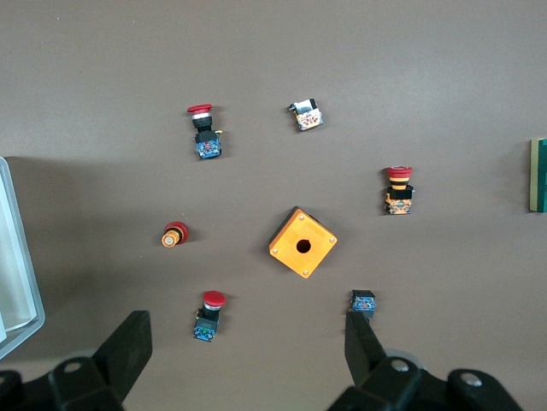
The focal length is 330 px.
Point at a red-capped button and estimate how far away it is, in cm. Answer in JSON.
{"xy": [214, 299], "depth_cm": 54.1}
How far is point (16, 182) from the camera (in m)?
0.52
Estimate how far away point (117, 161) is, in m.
0.52
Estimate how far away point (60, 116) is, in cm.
50.0
